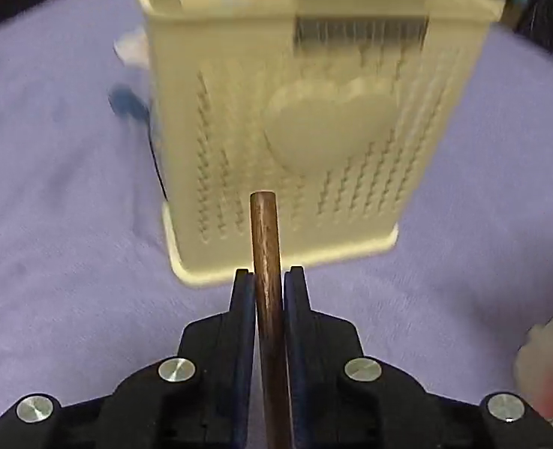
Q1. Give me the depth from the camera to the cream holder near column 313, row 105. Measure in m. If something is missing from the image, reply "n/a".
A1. roughly 0.167 m

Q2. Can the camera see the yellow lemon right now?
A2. no

